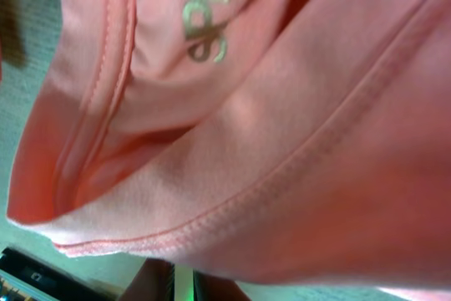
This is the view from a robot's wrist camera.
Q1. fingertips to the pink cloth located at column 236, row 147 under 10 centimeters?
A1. Yes

